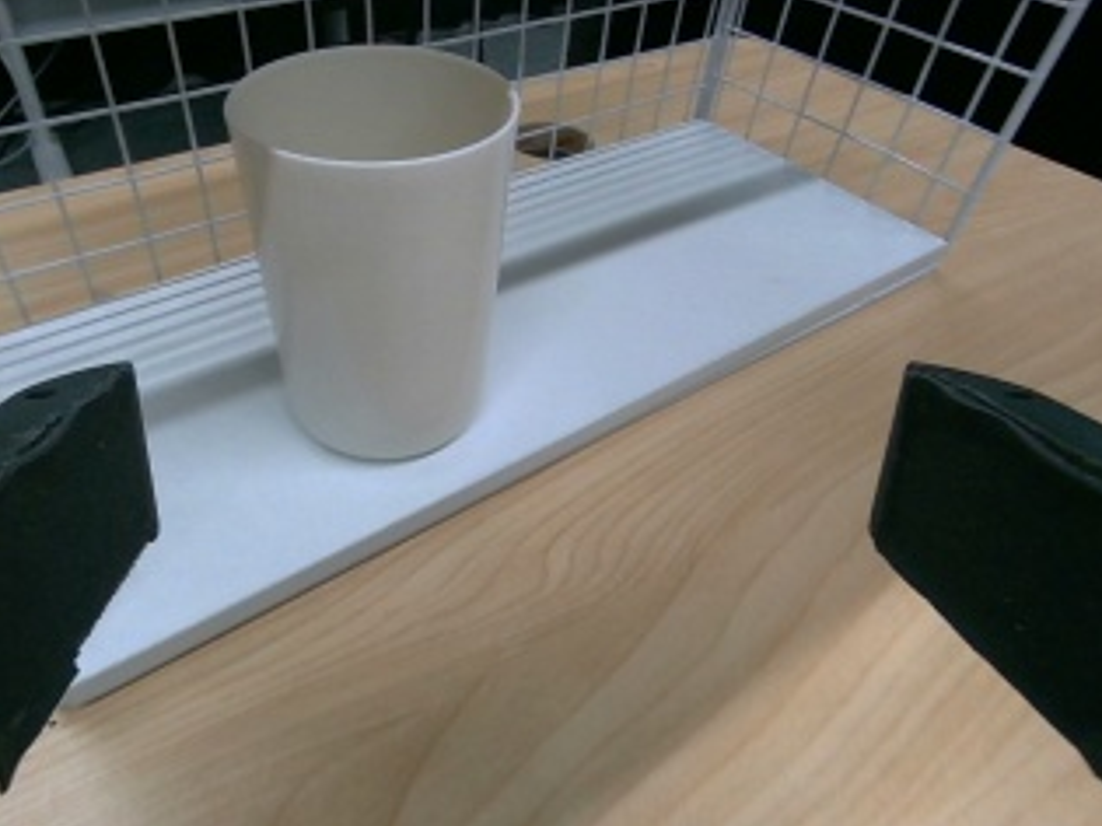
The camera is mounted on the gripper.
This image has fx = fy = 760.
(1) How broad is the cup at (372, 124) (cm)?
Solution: approx. 6.3 centimetres
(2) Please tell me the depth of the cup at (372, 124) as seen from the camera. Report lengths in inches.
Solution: approx. 8.8 inches
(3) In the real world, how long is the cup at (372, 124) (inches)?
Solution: approx. 4.6 inches
